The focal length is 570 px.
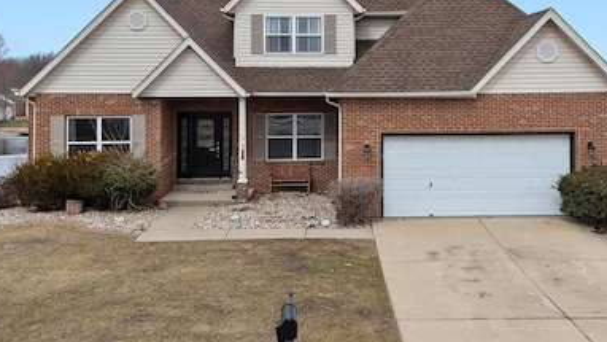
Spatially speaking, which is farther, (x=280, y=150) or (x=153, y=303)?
(x=280, y=150)

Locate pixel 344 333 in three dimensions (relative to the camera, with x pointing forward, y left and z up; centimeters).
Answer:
(700, -50, -196)

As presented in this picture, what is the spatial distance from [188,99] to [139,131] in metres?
1.80

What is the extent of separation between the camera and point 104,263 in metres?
10.6

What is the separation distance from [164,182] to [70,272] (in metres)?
6.56

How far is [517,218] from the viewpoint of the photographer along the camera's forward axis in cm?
1346

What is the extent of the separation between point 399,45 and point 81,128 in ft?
30.6

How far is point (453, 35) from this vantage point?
583 inches

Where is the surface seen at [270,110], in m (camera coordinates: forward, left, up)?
(17.27, 0.95, 1.82)

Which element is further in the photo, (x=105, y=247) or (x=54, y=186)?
(x=54, y=186)

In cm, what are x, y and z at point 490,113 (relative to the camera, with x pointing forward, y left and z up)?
(1354, -455, 139)

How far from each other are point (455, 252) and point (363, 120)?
4500 millimetres

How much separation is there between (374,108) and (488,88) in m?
2.83

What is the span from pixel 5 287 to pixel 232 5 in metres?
10.2

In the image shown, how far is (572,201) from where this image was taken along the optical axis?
40.9 ft

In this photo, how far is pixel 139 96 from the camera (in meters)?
15.6

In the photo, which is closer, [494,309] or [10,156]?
[494,309]

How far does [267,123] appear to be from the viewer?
17343 mm

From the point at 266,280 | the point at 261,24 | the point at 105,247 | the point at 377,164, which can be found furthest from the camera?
the point at 261,24

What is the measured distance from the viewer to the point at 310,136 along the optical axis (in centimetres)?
1745

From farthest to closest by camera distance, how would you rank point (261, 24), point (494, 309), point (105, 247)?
point (261, 24)
point (105, 247)
point (494, 309)

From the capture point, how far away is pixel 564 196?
12.9 m

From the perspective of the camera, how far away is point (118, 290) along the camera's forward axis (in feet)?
29.7
